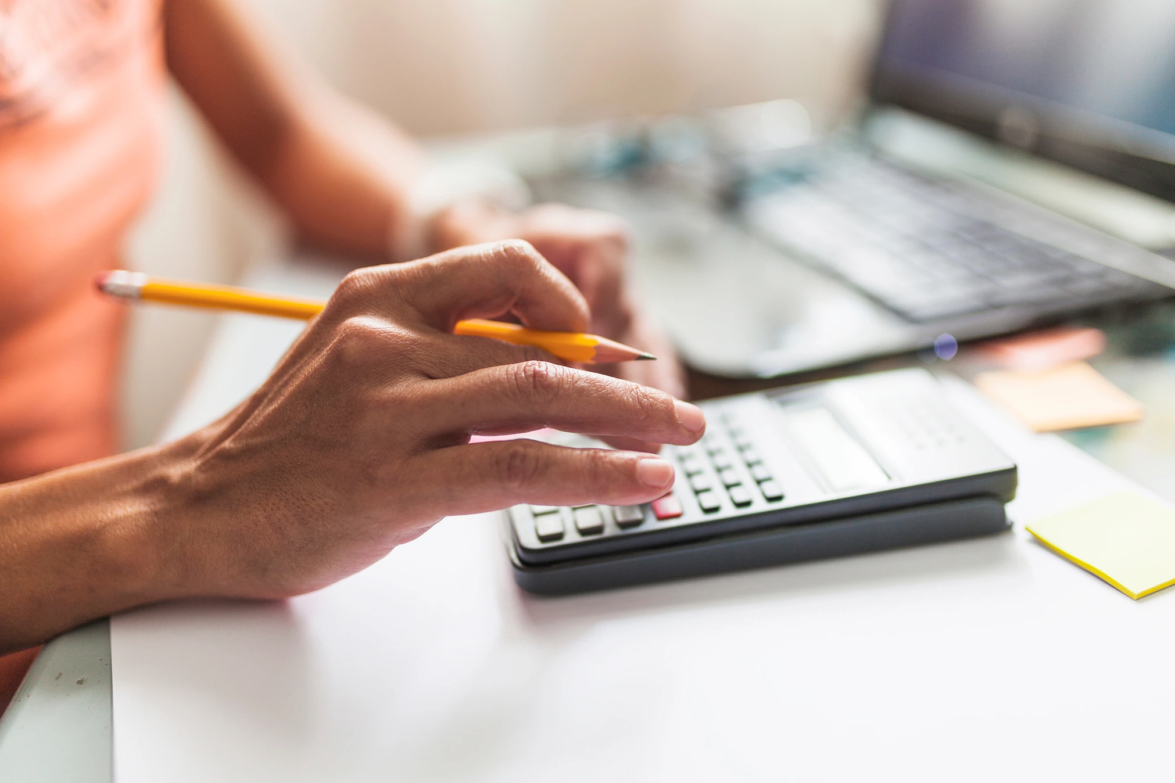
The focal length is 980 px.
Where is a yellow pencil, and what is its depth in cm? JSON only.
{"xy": [312, 306], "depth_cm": 30.9}
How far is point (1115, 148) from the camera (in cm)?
39.9
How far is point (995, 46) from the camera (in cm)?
46.9
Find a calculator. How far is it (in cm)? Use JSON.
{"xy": [781, 488], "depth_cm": 28.3}
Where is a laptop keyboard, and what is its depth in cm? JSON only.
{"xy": [926, 243], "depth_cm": 42.9}
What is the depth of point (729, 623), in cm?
26.4
